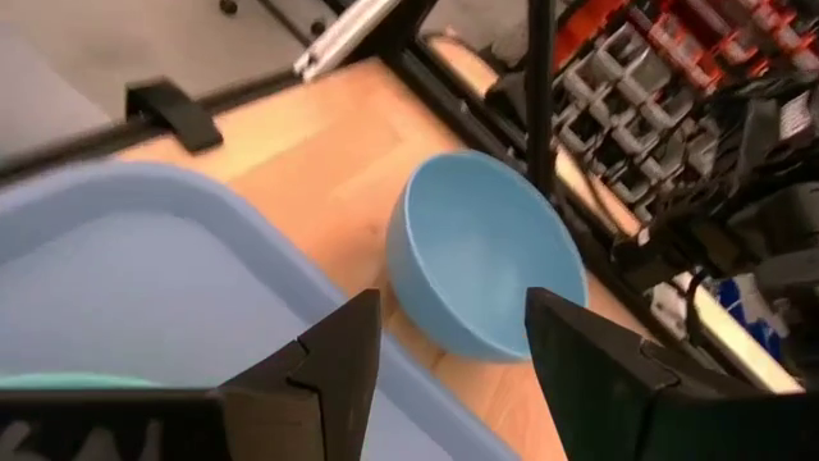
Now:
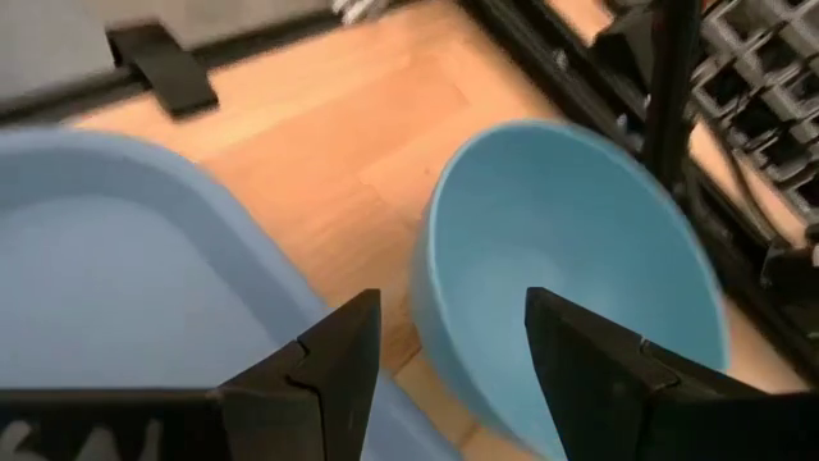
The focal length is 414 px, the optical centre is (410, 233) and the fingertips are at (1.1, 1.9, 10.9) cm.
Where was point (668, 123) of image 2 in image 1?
[540, 152]
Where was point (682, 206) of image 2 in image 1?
[558, 211]
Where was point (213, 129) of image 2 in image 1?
[223, 161]
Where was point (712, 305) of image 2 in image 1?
[581, 277]
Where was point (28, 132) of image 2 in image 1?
[86, 165]
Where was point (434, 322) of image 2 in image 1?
[421, 289]
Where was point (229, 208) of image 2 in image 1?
[254, 216]
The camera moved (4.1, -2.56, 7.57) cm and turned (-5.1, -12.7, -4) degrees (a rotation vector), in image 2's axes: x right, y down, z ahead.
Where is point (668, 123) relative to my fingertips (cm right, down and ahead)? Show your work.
In image 1: (540, 152)
Lens distortion: small
With the camera's turn undone = (540, 152) rotated by (5.1, 12.7, 4) degrees = (662, 116)
Disparity in y = 116 - 123 = -7 px, too small to triangulate
Depth ~ 27.7 cm
Right of the camera = (x - centre x) * depth / focal length = (668 - 410) * 27.7 / 414 = 17.3 cm
Down from the camera = (y - centre y) * depth / focal length = (123 - 233) * 27.7 / 414 = -7.4 cm
Offset = (right, down, depth) - fingertips = (17.3, -7.4, 27.7) - (1.1, 1.9, 10.9) = (16.2, -9.3, 16.8) cm
Between the fingers? no
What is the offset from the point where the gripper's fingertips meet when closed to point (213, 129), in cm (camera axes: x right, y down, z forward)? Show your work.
In image 1: (223, 161)
Lens distortion: small
With the camera's turn undone = (223, 161) rotated by (5.1, 12.7, 4) degrees = (329, 119)
Disparity in x = 329 - 213 = 116 px
Pixels from centre = 329 - 410 = -81 px
Depth = (focal length * move right - pixels from centre * move ahead) / disparity = (414 * 4.1 - (-81) * 7.57) / 116 = (1697.4 - (-613.17)) / 116 = 2310.57 / 116 = 19.9 cm
Right of the camera = (x - centre x) * depth / focal length = (213 - 410) * 19.9 / 414 = -9.5 cm
Down from the camera = (y - centre y) * depth / focal length = (129 - 233) * 19.9 / 414 = -5.0 cm
Offset = (right, down, depth) - fingertips = (-9.5, -5.0, 19.9) - (1.1, 1.9, 10.9) = (-10.6, -6.9, 9.0) cm
Between the fingers? no
